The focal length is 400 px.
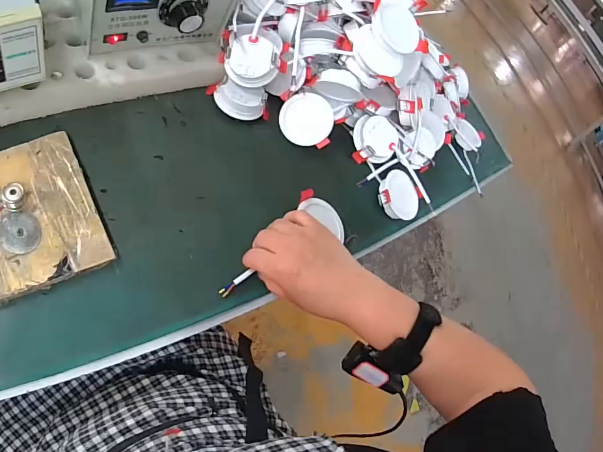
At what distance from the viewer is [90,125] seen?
421 millimetres

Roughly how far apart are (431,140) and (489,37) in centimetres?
368.5

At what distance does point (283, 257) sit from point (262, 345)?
0.896 meters

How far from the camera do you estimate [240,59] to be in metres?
0.474

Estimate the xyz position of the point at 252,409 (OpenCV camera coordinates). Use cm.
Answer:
(-4.2, 19.5, 39.1)

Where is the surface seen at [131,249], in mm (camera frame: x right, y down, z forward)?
(-180, 27, 397)

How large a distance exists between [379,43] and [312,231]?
0.267 metres

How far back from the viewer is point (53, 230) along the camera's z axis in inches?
13.65

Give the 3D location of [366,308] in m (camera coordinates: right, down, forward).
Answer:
(0.063, 0.076, 0.370)

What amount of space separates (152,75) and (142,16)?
0.079 m

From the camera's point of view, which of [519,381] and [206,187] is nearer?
[519,381]

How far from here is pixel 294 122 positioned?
0.531 metres

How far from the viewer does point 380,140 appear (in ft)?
1.903

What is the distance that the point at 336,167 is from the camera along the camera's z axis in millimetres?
574

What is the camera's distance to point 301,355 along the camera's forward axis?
1225mm

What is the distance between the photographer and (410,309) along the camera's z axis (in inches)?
14.65

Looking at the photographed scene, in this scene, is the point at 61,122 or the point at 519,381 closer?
the point at 519,381

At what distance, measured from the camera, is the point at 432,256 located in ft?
5.543

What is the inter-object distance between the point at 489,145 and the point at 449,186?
229 mm

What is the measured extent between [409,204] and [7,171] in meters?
0.534
